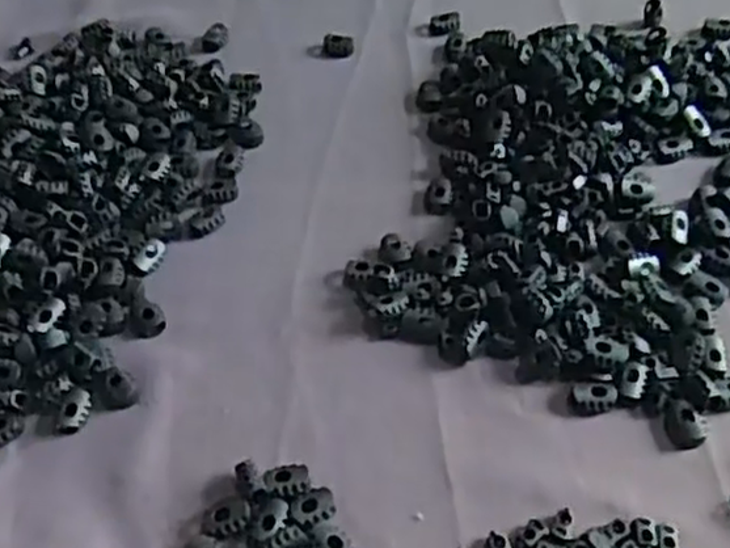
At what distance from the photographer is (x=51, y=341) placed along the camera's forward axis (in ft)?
1.549

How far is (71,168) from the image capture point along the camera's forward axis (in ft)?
1.761

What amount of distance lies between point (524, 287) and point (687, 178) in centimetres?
14.8

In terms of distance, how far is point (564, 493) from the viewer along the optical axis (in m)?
0.423

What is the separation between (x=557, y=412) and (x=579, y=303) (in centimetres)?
6.4

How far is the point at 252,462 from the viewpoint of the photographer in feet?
1.416

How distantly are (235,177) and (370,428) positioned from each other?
0.195m

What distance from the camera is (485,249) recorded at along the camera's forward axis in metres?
0.503

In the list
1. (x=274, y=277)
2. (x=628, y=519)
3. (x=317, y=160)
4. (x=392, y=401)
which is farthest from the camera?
(x=317, y=160)

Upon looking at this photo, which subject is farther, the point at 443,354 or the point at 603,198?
the point at 603,198

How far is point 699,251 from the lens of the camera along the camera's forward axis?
1.661ft

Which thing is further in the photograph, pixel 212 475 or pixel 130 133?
pixel 130 133

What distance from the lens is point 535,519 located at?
414 mm

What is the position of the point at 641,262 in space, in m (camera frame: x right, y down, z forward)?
(0.153, -0.006, 0.501)

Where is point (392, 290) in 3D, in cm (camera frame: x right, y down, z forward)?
(1.5, 0.9, 48.9)

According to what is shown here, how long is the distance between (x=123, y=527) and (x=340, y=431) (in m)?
0.113

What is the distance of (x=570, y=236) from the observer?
19.99 inches

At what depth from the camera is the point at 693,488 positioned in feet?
1.402

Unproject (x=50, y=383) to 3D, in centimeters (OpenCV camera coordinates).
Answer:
(-16.3, 5.7, 46.2)

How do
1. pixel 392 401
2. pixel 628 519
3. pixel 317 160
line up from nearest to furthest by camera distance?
pixel 628 519, pixel 392 401, pixel 317 160

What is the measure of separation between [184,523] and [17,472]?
0.296 feet

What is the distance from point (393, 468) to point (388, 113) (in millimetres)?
261

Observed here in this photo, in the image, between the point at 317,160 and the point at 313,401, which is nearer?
the point at 313,401
